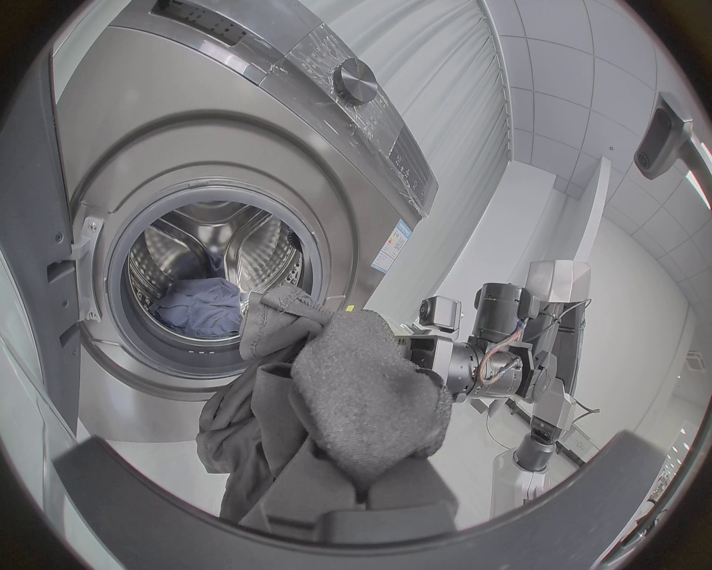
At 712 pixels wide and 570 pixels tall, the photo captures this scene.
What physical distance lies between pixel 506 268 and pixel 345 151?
2.52 metres

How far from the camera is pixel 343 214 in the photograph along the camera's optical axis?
0.938ft

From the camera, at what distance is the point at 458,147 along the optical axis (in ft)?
3.72

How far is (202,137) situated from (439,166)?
1.38 m

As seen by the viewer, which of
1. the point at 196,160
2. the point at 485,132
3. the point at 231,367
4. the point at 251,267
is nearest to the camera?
the point at 196,160

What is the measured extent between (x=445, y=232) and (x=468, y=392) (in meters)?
1.81

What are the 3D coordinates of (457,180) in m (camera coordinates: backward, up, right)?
(-1.356, 0.858, 0.841)

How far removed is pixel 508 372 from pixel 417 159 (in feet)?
1.16

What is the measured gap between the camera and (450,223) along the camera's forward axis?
5.414ft

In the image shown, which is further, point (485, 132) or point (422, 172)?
point (485, 132)

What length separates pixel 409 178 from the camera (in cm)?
30.4

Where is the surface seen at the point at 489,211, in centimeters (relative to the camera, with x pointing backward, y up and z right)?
(-211.1, 95.6, 174.3)

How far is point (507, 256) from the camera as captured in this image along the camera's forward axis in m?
1.95

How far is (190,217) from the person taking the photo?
345mm

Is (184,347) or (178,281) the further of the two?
(178,281)

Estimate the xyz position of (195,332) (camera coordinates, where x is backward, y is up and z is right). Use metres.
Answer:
(-0.310, -0.095, -0.320)

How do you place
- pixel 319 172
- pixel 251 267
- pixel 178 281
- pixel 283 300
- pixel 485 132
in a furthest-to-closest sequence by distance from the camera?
1. pixel 485 132
2. pixel 251 267
3. pixel 178 281
4. pixel 319 172
5. pixel 283 300

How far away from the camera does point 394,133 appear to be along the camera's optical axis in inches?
9.54

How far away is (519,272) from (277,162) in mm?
2697

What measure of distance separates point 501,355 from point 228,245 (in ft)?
1.88

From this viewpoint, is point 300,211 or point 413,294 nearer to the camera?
point 300,211

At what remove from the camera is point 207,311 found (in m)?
0.35

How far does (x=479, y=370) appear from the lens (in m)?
0.14
